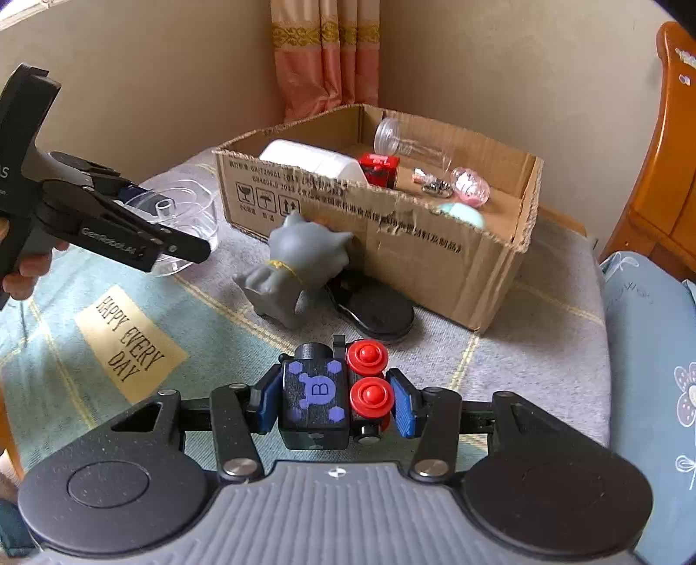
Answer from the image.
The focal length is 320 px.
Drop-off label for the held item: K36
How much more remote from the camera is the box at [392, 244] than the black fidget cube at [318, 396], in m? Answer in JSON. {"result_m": 0.085}
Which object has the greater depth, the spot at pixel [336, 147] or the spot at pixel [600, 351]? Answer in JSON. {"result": "spot at pixel [336, 147]"}
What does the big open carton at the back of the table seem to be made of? Corrugated cardboard
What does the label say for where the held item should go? K36
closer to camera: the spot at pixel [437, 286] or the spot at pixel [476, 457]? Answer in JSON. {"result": "spot at pixel [476, 457]"}
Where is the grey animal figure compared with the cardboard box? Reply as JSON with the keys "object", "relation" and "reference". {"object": "grey animal figure", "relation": "next to", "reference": "cardboard box"}
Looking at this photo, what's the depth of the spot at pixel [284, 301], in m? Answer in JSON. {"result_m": 0.194}
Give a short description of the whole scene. A gripper in the foreground holds a small black item with purple markings and red round parts above a cloth-covered table. Behind it are a grey animal figure, a dark rounded object and an open carton holding assorted small items. Another gripper reaches in from the left near a clear cup, and a pink curtain hangs in the background.
